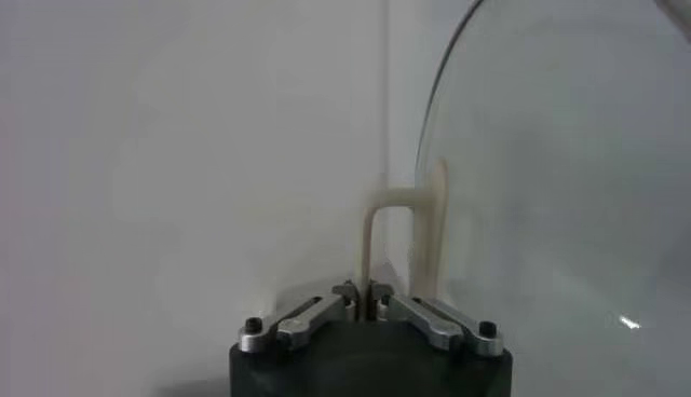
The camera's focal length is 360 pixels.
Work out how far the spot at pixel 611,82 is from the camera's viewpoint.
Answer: 16.7 centimetres.
